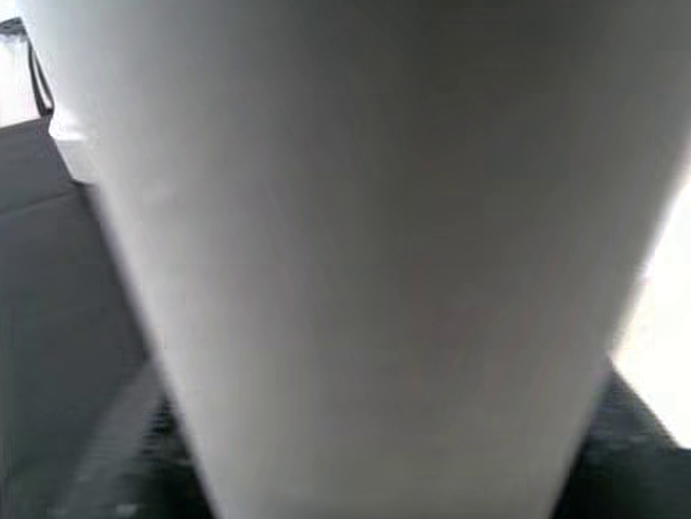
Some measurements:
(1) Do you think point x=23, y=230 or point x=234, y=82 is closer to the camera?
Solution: Point x=234, y=82
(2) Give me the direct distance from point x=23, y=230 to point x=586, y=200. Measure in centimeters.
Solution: 34.0 cm
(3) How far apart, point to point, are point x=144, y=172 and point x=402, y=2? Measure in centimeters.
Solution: 2.6 cm
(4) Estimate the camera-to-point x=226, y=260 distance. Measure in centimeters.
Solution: 4.8 cm
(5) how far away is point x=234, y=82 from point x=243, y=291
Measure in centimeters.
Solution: 1.9 cm
